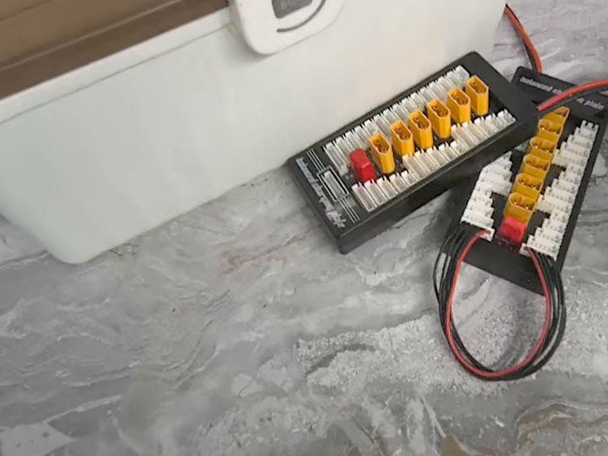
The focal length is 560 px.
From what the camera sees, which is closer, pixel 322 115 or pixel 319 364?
pixel 319 364

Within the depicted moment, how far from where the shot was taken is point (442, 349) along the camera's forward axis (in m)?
0.299

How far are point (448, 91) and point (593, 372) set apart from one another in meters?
0.178

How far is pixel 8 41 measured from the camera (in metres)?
0.225

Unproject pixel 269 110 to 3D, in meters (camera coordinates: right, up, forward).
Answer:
(-0.016, 0.059, 0.312)

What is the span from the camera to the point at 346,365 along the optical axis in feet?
0.994

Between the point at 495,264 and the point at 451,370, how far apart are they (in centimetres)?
6.3

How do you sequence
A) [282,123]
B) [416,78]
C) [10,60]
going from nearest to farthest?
[10,60] < [282,123] < [416,78]

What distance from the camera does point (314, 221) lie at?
347 millimetres

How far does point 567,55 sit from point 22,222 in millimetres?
355

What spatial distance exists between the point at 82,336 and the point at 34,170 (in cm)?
9.9

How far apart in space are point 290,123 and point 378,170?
0.057 metres

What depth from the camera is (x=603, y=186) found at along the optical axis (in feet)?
1.089

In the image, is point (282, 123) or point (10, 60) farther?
point (282, 123)

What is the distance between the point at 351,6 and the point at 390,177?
0.306 ft

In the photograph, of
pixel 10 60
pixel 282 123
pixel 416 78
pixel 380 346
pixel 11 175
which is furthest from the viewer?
pixel 416 78

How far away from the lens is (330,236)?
338 mm

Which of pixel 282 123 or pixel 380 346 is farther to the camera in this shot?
pixel 282 123

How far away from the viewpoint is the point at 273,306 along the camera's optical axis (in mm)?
325

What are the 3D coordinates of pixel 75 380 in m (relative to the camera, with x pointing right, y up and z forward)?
(-0.118, -0.076, 0.320)

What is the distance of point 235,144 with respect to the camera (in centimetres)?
32.1

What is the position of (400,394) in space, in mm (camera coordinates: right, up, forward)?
(52, -82, 292)

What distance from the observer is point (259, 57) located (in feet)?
0.917
